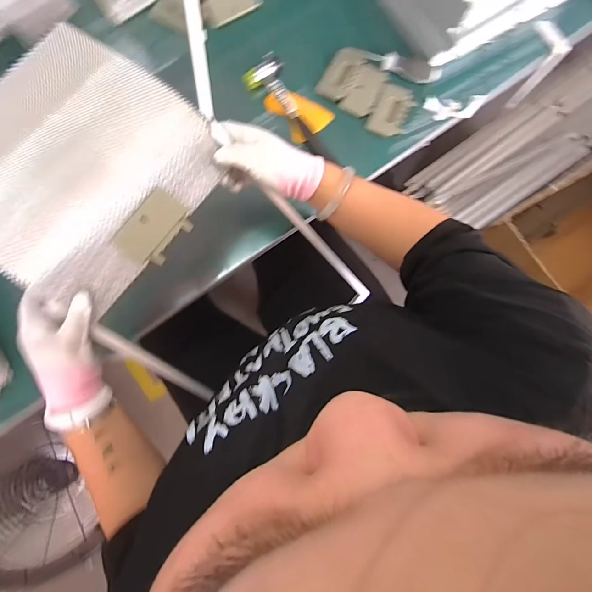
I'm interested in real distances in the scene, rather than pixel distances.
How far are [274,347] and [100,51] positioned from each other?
1.506ft

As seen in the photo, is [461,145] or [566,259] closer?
[461,145]

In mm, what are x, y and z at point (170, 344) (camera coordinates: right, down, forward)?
(-252, 97, 699)

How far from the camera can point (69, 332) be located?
384mm

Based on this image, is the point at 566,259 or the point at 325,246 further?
the point at 566,259

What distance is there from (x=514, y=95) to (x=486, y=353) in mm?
661

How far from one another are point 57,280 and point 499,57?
0.805 m

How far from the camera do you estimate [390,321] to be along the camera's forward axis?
334mm

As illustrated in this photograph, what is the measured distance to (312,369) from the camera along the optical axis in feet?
1.160

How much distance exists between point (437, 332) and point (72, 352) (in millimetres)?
382

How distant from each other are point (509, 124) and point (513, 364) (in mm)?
687

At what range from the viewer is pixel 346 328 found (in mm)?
353

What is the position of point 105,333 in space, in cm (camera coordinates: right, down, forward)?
(-22.9, 4.6, 42.1)

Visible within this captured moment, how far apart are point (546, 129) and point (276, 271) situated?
24.88 inches

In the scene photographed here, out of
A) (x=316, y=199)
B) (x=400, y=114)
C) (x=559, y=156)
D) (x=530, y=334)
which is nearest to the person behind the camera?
(x=530, y=334)

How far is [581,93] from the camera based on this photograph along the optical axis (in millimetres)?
741

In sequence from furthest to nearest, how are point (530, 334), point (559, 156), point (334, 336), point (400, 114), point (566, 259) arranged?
point (566, 259) → point (559, 156) → point (400, 114) → point (334, 336) → point (530, 334)

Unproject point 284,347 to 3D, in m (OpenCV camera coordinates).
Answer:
(-0.014, 0.059, 0.406)

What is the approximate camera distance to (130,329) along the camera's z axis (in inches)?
22.27

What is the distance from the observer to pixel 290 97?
1.838 ft

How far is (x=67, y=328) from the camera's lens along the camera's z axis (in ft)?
1.256

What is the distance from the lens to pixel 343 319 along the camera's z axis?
37.4cm

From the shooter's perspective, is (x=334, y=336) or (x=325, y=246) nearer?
(x=334, y=336)
